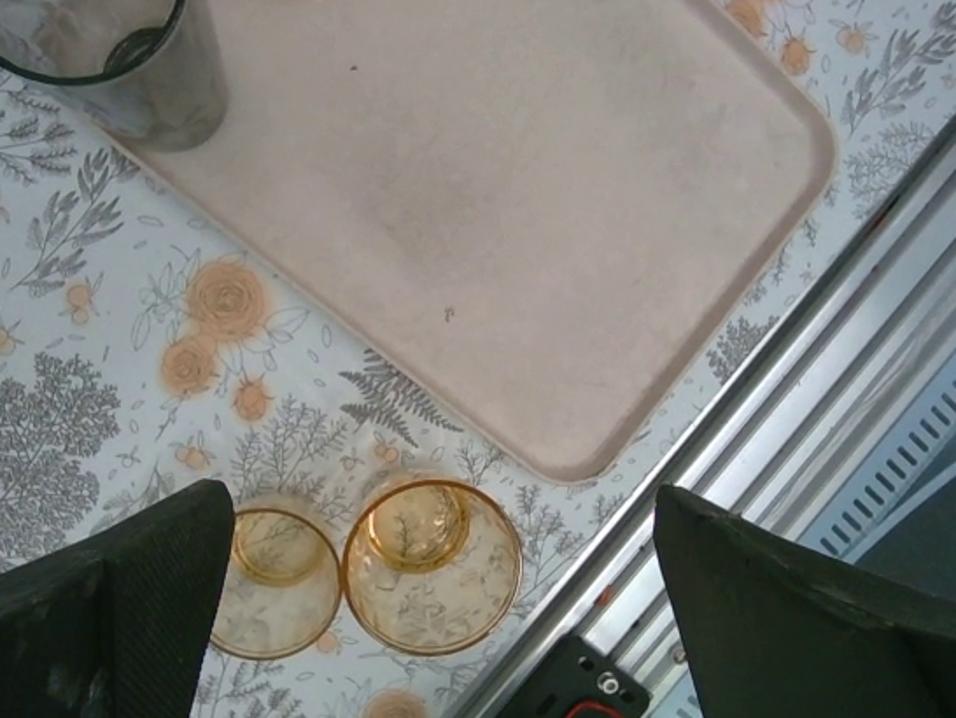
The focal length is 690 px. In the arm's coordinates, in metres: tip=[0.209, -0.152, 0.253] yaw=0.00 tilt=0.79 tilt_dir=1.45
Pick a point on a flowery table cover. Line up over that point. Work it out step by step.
Flowery table cover: at (93, 356)
Where the gripper would land: (395, 406)
Offset right in the picture ≈ -0.164 m
Offset up in the picture ≈ 0.030 m
Picture right, in the arm's axes = (cos(yaw), sin(yaw)) = (cos(0.00), sin(0.00)) = (1.000, 0.000)
Picture up, in the arm's axes = (-sin(yaw), cos(yaw)) = (0.000, 1.000)
Move = offset right × picture right + offset up × picture up = -0.164 × (1.000, 0.000) + 0.030 × (0.000, 1.000) = (-0.164, 0.030) m
New position = tip + move = (0.209, -0.152) + (-0.164, 0.030) = (0.045, -0.122) m
Distance to move = √((-0.164)² + 0.030²) = 0.167 m
Lined up already (within 0.02 m)? 0.167 ≥ 0.02, so no
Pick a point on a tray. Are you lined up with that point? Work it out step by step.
Tray: at (533, 186)
Where the gripper would land: (395, 406)
Offset right in the picture ≈ 0.079 m
Offset up in the picture ≈ 0.123 m
Picture right, in the arm's axes = (cos(yaw), sin(yaw)) = (cos(0.00), sin(0.00)) = (1.000, 0.000)
Picture up, in the arm's axes = (-sin(yaw), cos(yaw)) = (0.000, 1.000)
Move = offset right × picture right + offset up × picture up = 0.079 × (1.000, 0.000) + 0.123 × (0.000, 1.000) = (0.079, 0.123) m
New position = tip + move = (0.209, -0.152) + (0.079, 0.123) = (0.288, -0.029) m
Distance to move = √(0.079² + 0.123²) = 0.146 m
Lined up (within 0.02 m)? 0.146 ≥ 0.02, so no
